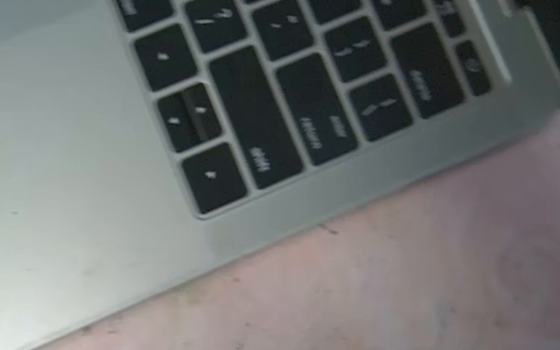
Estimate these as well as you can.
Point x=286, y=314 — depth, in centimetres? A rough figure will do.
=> 15 centimetres
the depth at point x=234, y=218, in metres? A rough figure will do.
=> 0.15 metres
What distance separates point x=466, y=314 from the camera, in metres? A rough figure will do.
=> 0.16 metres
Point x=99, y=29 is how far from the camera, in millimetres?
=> 158 millimetres
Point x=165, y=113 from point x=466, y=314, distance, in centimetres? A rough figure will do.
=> 11 centimetres
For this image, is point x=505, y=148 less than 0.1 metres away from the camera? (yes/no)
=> No
